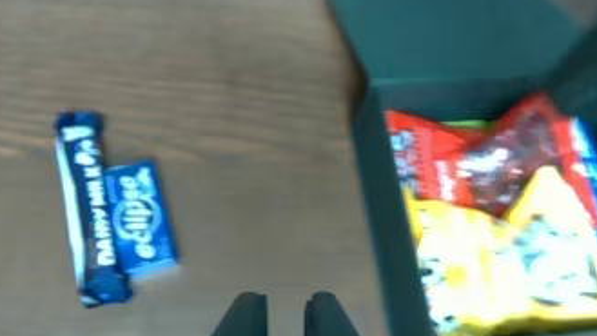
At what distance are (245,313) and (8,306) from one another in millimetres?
384

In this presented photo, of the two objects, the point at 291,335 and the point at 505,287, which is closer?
the point at 505,287

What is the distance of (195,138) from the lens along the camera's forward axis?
1.544 feet

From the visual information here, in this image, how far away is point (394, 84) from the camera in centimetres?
41.7

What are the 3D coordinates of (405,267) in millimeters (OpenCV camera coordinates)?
(69, 64, 393)

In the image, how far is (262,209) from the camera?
1.500ft

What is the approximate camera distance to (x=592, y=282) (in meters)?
0.396

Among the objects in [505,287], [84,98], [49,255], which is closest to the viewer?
[505,287]

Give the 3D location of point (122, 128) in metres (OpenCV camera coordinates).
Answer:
(-0.141, -0.032, 0.466)

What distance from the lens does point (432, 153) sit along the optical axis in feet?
1.389

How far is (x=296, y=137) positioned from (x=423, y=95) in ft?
0.359

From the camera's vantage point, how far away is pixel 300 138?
482 mm

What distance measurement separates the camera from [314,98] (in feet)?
1.631

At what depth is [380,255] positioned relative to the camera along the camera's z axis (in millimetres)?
447

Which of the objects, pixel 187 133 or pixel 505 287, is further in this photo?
pixel 187 133

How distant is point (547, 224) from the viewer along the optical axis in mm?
408

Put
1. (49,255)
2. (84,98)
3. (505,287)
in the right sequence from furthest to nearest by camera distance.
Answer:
(84,98)
(49,255)
(505,287)

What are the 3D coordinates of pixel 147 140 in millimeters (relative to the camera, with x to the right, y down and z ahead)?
(-120, -22, 465)

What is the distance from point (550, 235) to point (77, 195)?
12.94 inches

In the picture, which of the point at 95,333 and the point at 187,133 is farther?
the point at 187,133

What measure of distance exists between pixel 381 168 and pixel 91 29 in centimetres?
27.4

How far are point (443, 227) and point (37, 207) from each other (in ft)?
0.963

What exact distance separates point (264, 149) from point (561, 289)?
23.4cm
